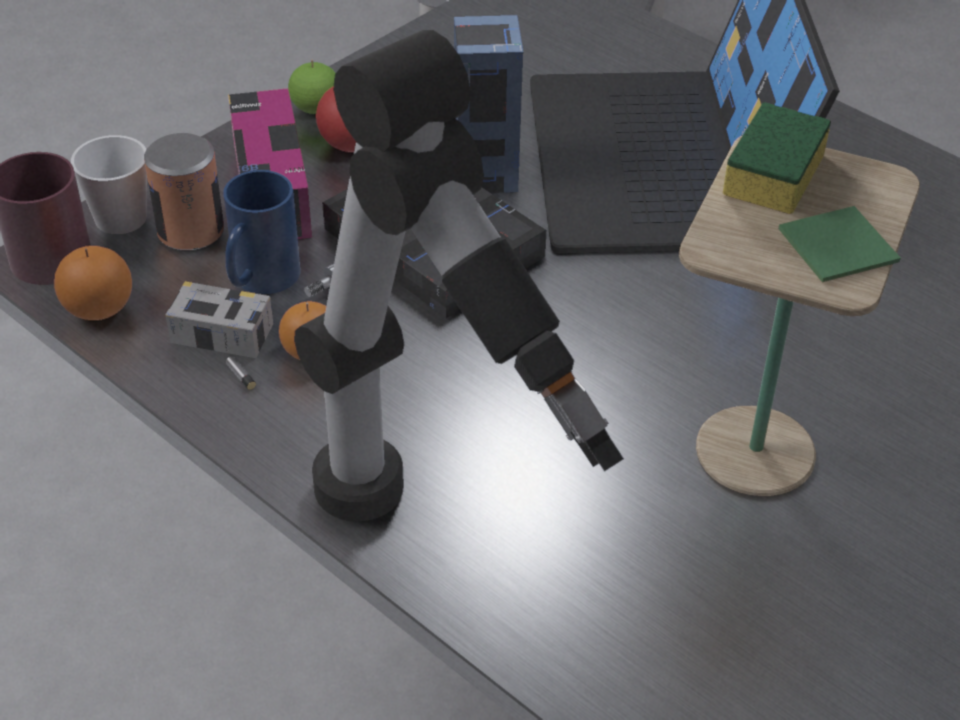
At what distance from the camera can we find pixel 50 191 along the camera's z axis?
164.7 centimetres

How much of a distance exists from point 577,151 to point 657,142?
97 mm

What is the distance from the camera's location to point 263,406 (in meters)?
1.501

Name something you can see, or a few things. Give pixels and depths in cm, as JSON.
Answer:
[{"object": "tile", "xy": [838, 243], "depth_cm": 122.8}, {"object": "laptop", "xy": [667, 130], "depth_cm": 181.9}]

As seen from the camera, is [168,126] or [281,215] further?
[168,126]

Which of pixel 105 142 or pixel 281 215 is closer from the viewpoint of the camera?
pixel 281 215

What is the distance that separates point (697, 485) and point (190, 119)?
2155 mm

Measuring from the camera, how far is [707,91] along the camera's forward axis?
1.881 metres

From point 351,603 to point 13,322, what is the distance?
0.927 m

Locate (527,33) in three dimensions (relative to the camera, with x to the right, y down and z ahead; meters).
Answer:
(0.062, -0.428, 1.994)

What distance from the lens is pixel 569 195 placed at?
1.729 meters

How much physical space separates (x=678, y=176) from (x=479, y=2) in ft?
1.507

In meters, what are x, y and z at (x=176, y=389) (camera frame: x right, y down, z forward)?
(-0.302, 0.029, 1.517)

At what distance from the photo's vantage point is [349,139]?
5.778ft

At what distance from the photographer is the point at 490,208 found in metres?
1.667

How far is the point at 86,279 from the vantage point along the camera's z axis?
5.046ft

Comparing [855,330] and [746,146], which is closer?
[746,146]

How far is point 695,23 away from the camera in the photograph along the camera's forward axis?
3615 millimetres
